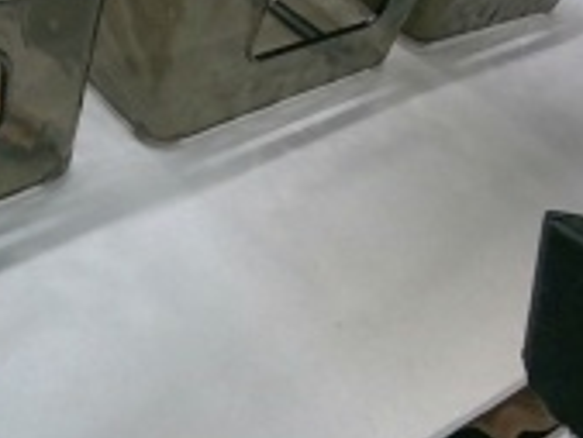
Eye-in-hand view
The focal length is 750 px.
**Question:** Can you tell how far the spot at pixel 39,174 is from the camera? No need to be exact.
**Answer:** Depth: 23 centimeters.

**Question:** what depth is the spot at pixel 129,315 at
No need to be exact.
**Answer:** Somewhere near 22 centimeters.

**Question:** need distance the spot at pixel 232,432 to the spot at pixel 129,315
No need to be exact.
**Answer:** Around 5 centimeters, point to point.

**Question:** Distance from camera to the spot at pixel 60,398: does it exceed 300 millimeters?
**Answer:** No.

